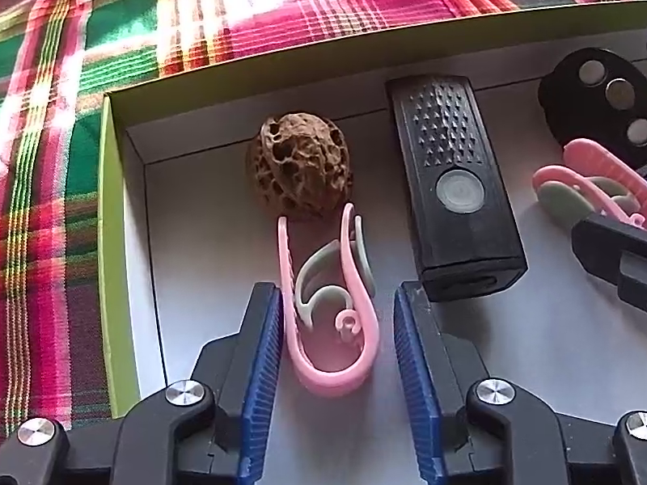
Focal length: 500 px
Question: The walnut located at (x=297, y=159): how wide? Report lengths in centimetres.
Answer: around 2.8 cm

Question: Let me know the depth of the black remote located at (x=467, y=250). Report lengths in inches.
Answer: around 4.6 in

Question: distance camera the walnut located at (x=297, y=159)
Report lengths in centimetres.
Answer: around 12.9 cm

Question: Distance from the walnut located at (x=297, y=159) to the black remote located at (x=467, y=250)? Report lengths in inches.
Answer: around 1.9 in

